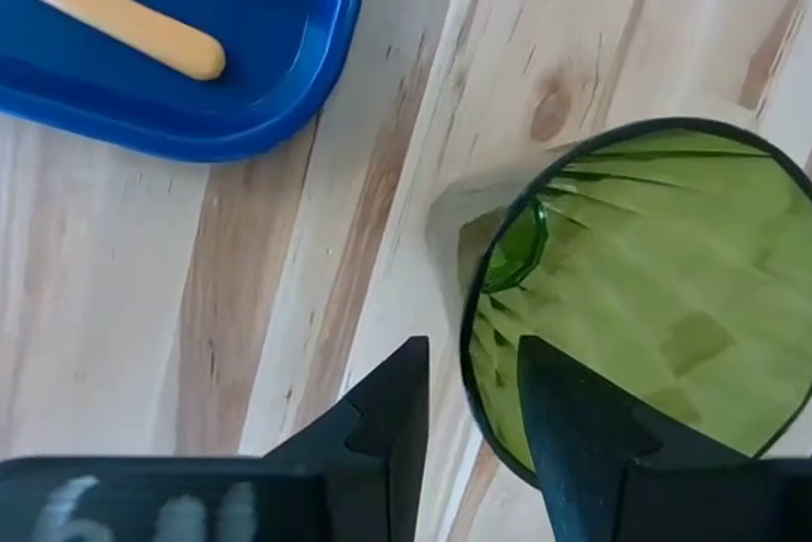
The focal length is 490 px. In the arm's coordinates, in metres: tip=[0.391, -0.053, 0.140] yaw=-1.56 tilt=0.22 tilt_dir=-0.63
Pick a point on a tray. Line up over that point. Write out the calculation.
Tray: at (38, 66)
Where the gripper would land: (416, 262)
Error right in the image ≈ -0.165 m
Error up in the image ≈ 0.092 m
Image right, in the arm's axes = (cos(yaw), sin(yaw)) = (cos(-1.56), sin(-1.56)) = (0.011, -1.000)
Image up, in the arm's axes = (-sin(yaw), cos(yaw)) = (1.000, 0.011)
Move = error right · image right + error up · image up = -0.165 · (0.011, -1.000) + 0.092 · (1.000, 0.011) = (0.090, 0.166) m
New position = tip + move = (0.391, -0.053) + (0.090, 0.166) = (0.481, 0.113) m
Length of the move = √(0.090² + 0.166²) = 0.189 m
Lined up to begin with (within 0.02 m)? 0.189 ≥ 0.02, so no
